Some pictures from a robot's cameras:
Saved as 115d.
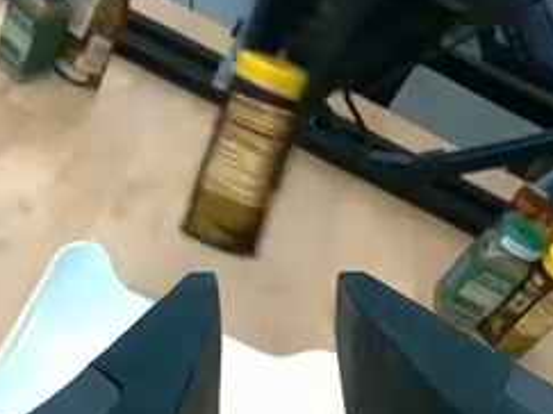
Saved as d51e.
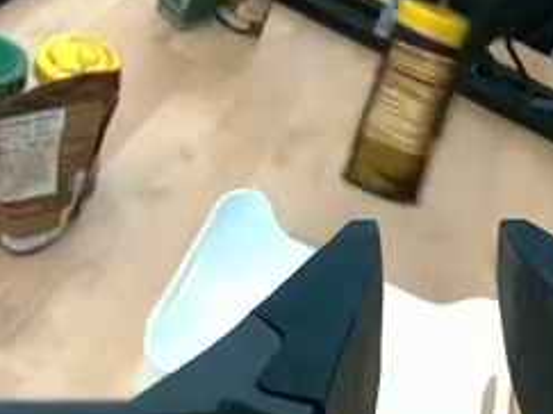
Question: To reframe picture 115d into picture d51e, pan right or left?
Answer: left

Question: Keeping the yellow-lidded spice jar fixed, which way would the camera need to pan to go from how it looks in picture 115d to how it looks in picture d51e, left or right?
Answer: left

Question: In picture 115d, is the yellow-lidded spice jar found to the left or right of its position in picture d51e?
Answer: left

